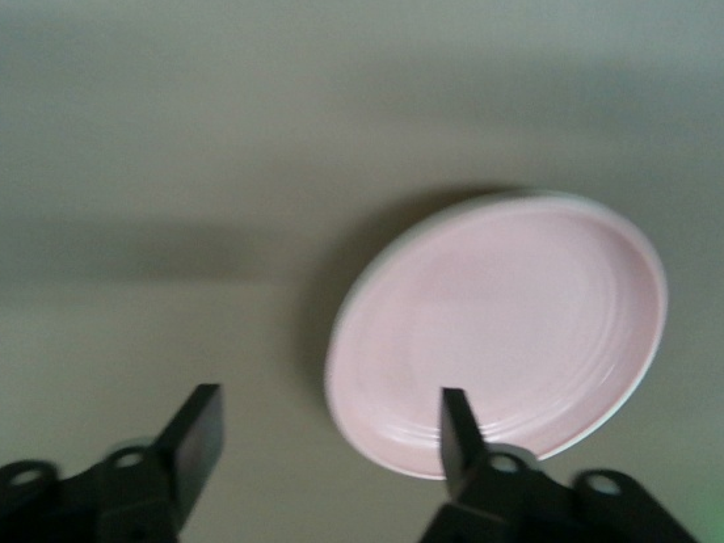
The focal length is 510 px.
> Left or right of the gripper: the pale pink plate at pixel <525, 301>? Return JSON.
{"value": "right"}
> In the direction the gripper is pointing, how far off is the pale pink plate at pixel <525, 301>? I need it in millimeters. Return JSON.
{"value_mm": 132}
